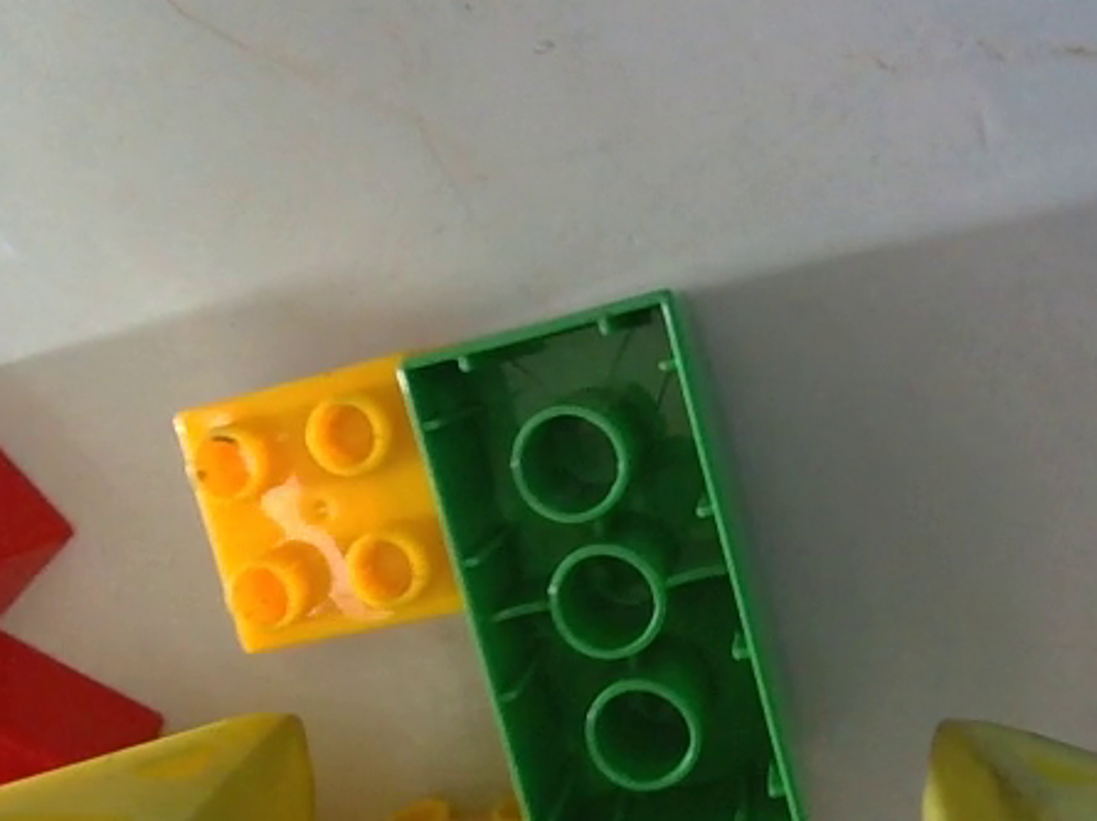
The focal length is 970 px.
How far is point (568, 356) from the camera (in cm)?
11.3
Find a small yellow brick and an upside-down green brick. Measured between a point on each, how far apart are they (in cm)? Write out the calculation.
Small yellow brick: at (319, 496), depth ≈ 11.5 cm
Upside-down green brick: at (607, 590), depth ≈ 11.2 cm
Offset across the image ≈ 3.6 cm
Depth offset = 11.5 − 11.2 = 0.3 cm
Total distance = √(offset across the image² + depth offset²) = √(3.6² + 0.3²) = 3.6 cm
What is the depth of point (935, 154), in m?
0.115
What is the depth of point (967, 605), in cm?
12.1
